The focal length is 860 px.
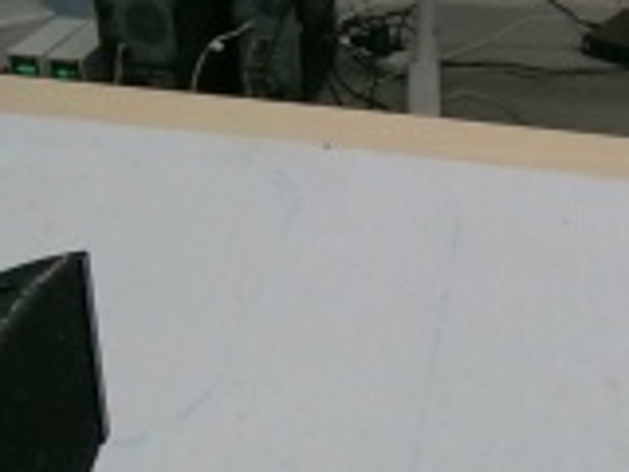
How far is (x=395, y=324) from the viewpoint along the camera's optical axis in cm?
31.5

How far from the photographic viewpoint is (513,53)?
213.8cm

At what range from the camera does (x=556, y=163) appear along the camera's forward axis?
441 millimetres

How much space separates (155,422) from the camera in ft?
0.914

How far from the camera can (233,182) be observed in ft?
1.308

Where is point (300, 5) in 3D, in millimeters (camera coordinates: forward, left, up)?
(1754, 25, 466)

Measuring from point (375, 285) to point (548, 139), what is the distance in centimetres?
18.4

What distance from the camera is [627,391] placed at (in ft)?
0.926

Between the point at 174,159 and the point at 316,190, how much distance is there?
0.075m

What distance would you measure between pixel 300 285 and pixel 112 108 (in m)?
0.225

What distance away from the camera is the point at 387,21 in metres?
2.171

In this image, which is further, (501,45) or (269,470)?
(501,45)

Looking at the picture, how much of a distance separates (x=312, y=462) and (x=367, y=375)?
0.042 metres

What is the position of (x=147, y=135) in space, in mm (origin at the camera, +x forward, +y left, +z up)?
(439, 84, 50)

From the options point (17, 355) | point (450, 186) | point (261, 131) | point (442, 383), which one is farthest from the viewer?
point (261, 131)

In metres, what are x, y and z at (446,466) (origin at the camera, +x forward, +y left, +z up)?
(0.259, -0.041, -0.071)

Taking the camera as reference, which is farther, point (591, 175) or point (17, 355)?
point (591, 175)

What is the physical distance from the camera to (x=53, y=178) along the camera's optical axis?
40.5 cm

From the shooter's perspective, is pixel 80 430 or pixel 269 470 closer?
pixel 80 430

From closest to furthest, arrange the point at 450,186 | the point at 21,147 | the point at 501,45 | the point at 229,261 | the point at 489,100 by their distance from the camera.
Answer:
1. the point at 229,261
2. the point at 450,186
3. the point at 21,147
4. the point at 489,100
5. the point at 501,45

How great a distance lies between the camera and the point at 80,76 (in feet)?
5.865

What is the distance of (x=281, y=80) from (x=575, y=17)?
967mm
